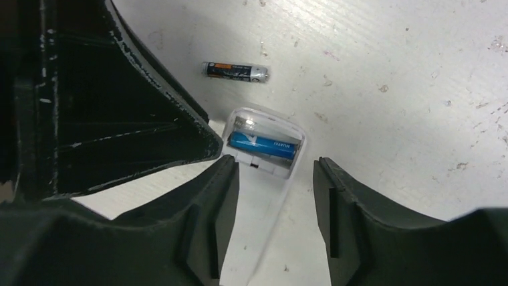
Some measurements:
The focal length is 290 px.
Estimate how much forward motion is left before the fingertips come level with the dark battery located at (248,73). Measure in cm. Round it. Use a full sentence.
The along-axis distance from the fingertips to the dark battery located at (248,73) works out to 6 centimeters.

Estimate how much forward motion is left before the fingertips come level with the blue battery located at (248,142). Measure in cm. Round it. Use a full sentence.
The along-axis distance from the fingertips to the blue battery located at (248,142) works out to 3 centimeters.

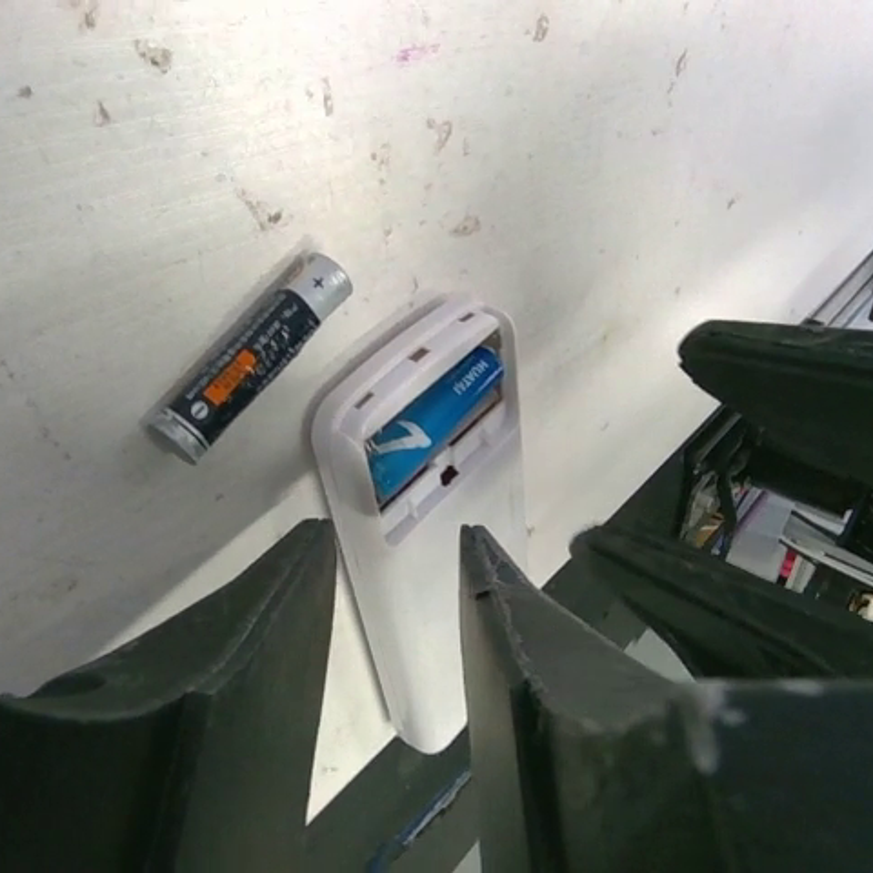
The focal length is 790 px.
Estimate how much forward motion is left before the fingertips come level with the blue battery. Measure in cm. Round it. Use a full sentence.
The along-axis distance from the fingertips to the blue battery works out to 2 centimeters.

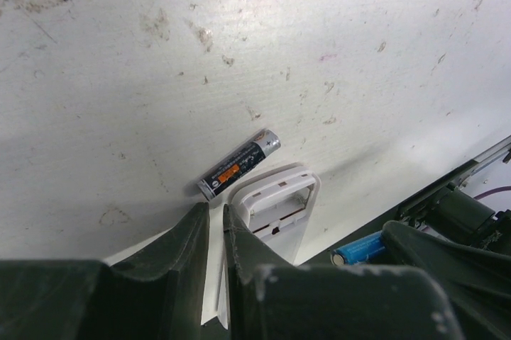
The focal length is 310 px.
Estimate how much forward motion is left before the fingertips come level with the dark battery located at (247,157). Measure in cm. Round it. Use a full sentence.
The along-axis distance from the fingertips to the dark battery located at (247,157) works out to 1 centimeter.

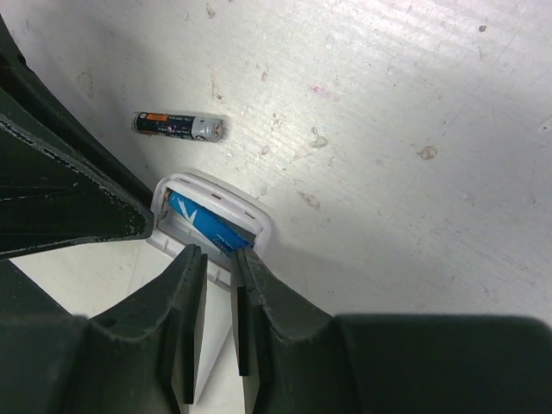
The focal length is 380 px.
Estimate how much forward motion is left before the fingertips come level with the dark battery located at (196,128). Measure in cm. Round it. Use a full sentence.
The along-axis distance from the fingertips to the dark battery located at (196,128) works out to 4 centimeters.

